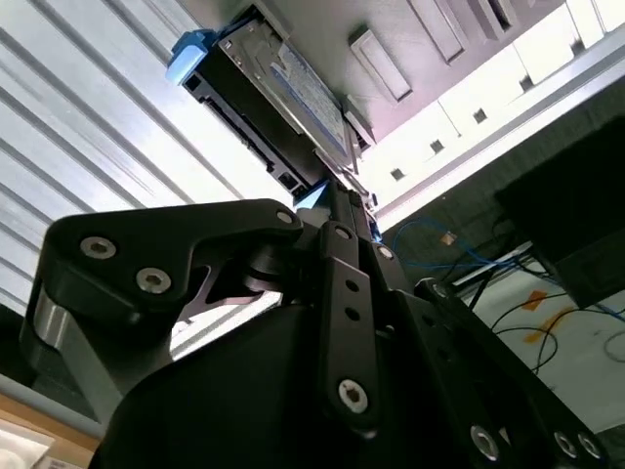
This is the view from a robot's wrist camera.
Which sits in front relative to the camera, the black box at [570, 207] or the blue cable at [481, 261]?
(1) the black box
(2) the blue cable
(1) the black box
